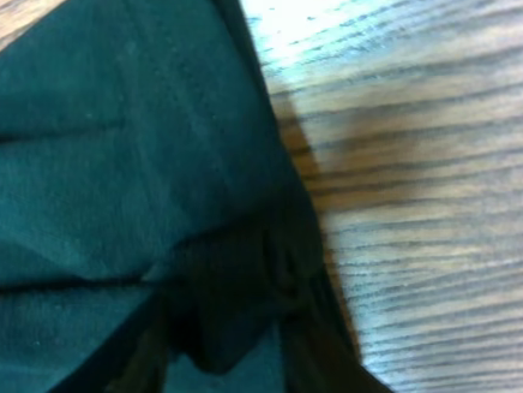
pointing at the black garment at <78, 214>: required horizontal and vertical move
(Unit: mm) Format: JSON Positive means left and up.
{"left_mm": 49, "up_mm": 4}
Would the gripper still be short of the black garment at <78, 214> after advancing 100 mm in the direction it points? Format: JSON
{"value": false}
